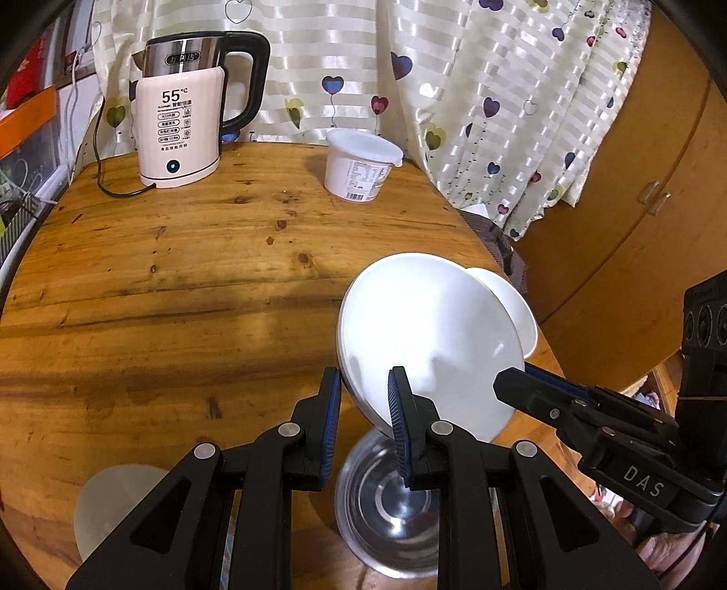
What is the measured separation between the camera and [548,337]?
0.909 meters

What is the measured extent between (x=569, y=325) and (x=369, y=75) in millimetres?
1013

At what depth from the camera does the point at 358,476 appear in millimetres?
172

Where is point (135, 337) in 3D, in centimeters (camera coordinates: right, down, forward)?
(-20.6, 3.0, 19.2)

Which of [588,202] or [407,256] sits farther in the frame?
[588,202]

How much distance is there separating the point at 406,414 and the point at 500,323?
0.106 m

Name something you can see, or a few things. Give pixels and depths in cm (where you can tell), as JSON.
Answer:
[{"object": "white electric kettle", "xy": [182, 123], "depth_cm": 25.7}, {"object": "round wooden table", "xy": [182, 282], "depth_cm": 24.2}, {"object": "wooden cabinet", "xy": [636, 204]}, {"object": "pale small dish", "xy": [114, 504]}, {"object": "lidded white tub", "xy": [361, 166], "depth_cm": 35.2}]

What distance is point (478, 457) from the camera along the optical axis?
0.063 meters

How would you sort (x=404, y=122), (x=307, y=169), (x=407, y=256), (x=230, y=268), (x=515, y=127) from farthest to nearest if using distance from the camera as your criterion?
(x=515, y=127)
(x=404, y=122)
(x=307, y=169)
(x=230, y=268)
(x=407, y=256)

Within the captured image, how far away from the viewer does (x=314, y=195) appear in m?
0.393

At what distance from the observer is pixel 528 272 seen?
0.954 m

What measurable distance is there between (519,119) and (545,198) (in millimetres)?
282

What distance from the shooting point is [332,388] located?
0.105 m

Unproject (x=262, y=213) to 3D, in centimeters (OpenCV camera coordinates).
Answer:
(-12.9, -11.9, 33.6)

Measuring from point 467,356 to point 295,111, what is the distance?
57.0 cm

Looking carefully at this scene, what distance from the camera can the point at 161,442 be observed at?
0.154 meters

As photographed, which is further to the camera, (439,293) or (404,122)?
(404,122)

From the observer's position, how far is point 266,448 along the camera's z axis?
2.70 inches
